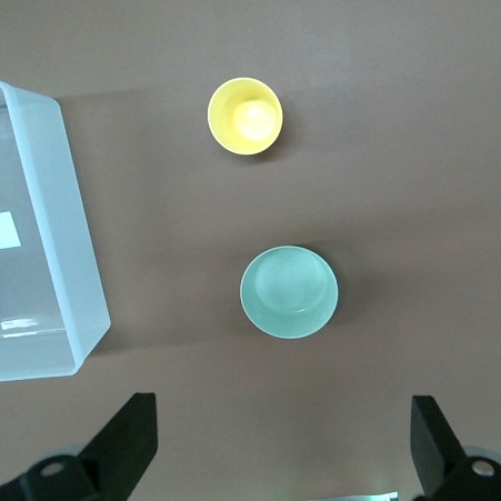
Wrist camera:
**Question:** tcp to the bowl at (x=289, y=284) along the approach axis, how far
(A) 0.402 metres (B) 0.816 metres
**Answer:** A

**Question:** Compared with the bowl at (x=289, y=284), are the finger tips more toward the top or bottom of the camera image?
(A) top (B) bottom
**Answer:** B

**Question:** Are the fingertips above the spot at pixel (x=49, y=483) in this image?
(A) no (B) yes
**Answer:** B

